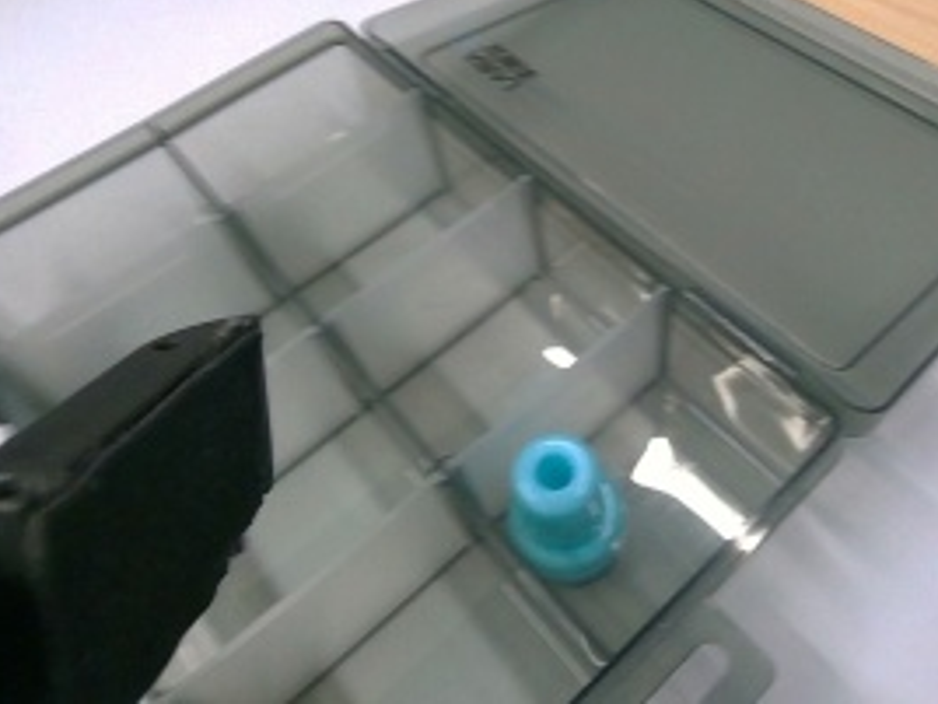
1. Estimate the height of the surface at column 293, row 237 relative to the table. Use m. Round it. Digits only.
0.02
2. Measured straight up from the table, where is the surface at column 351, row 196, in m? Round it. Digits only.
0.02
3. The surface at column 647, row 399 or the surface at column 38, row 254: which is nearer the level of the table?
surface at column 647, row 399
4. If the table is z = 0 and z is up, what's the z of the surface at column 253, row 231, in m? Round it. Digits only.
0.03
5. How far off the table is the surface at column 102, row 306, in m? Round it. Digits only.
0.04
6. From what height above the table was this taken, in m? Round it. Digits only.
0.19
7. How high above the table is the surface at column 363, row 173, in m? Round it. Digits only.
0.03
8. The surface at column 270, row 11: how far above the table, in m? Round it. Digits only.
0.00
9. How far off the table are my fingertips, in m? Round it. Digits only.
0.09
